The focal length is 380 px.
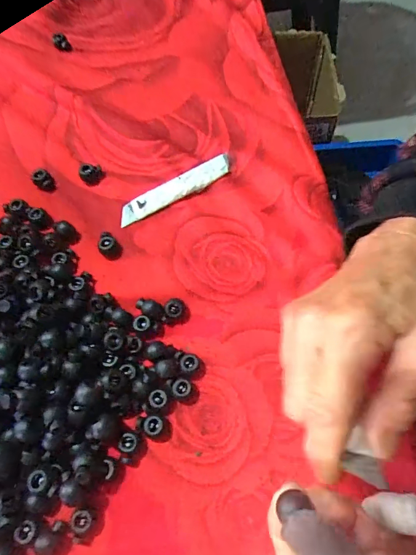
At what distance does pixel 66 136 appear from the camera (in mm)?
352

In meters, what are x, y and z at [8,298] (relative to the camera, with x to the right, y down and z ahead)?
(-0.135, 0.014, 0.260)

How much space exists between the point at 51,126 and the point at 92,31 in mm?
143

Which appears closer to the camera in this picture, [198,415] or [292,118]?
[198,415]

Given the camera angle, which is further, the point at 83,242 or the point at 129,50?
the point at 129,50

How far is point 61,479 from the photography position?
0.227 meters

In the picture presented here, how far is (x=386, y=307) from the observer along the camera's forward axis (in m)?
0.182

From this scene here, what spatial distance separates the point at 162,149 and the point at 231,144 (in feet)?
0.195

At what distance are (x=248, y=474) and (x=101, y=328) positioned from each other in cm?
13.4

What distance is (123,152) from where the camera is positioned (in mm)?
342

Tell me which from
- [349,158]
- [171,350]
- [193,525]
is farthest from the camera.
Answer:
[349,158]

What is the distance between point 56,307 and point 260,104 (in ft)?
0.837

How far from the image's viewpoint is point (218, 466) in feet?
0.800

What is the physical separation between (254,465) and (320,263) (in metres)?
0.147

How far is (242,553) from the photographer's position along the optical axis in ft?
0.728

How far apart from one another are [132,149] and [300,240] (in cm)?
16.8

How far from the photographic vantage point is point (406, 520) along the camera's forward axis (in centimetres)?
17.0

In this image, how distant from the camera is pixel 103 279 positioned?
29.5cm

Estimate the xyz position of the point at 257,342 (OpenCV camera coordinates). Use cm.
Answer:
(3.5, 4.6, 27.4)

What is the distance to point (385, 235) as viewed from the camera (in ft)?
0.722

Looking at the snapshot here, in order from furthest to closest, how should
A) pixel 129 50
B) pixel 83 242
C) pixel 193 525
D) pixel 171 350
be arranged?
1. pixel 129 50
2. pixel 83 242
3. pixel 171 350
4. pixel 193 525

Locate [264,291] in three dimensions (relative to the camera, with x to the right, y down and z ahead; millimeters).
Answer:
(42, 10, 286)
